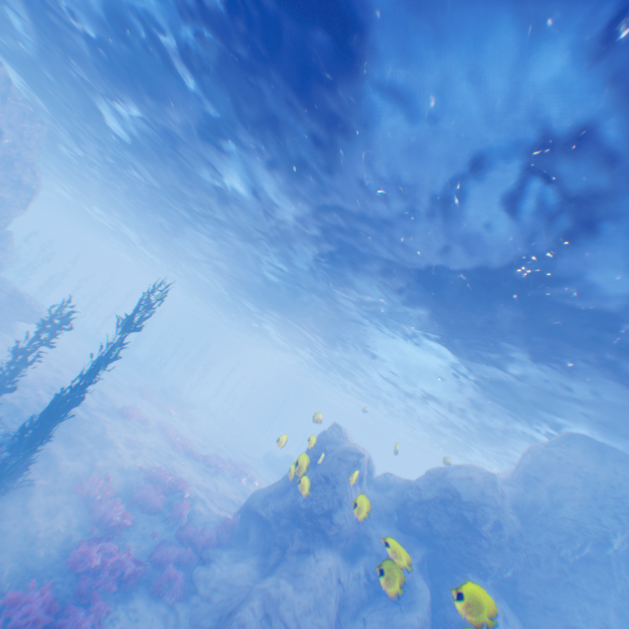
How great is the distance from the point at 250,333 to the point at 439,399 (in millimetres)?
33170

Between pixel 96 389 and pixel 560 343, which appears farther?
pixel 96 389

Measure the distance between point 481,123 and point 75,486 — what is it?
18037 millimetres

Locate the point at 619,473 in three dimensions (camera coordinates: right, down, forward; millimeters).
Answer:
(13304, 6920, 13711)

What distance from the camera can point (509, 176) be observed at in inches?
270

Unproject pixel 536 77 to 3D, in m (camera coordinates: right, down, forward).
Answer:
(3.70, -3.96, 5.25)

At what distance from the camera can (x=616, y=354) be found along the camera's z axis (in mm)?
9562

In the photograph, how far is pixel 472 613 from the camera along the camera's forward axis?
4367 mm

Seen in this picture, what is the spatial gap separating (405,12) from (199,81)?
22.4 ft

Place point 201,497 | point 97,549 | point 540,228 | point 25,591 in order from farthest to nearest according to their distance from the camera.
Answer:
point 201,497, point 97,549, point 25,591, point 540,228

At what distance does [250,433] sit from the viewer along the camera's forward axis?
4969 centimetres

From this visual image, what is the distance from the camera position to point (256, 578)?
37.8 ft

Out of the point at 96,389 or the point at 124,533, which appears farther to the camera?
the point at 96,389

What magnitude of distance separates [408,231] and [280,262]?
31.3 feet

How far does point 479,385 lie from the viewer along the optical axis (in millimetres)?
17297

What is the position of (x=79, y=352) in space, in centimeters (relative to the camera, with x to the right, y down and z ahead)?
(-2264, 364, 3025)

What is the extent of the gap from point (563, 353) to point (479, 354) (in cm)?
361

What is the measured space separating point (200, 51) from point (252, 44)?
2026 mm

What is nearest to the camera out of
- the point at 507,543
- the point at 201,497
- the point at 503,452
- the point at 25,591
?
the point at 25,591

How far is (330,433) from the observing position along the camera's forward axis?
15.6 metres

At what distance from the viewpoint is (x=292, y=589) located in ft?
34.0

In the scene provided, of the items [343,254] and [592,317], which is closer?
[592,317]

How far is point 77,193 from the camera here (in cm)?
3306
